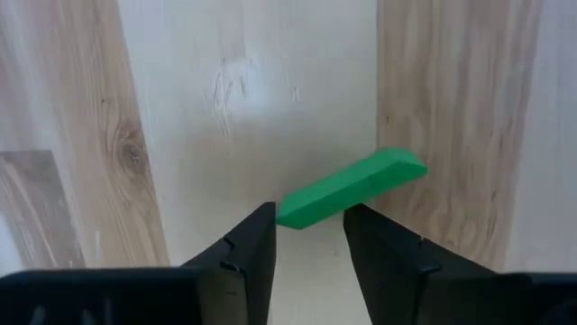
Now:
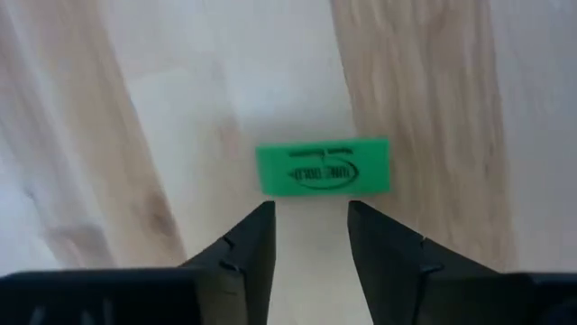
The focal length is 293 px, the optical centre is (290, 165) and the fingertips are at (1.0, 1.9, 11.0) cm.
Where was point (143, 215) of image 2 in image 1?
[111, 144]
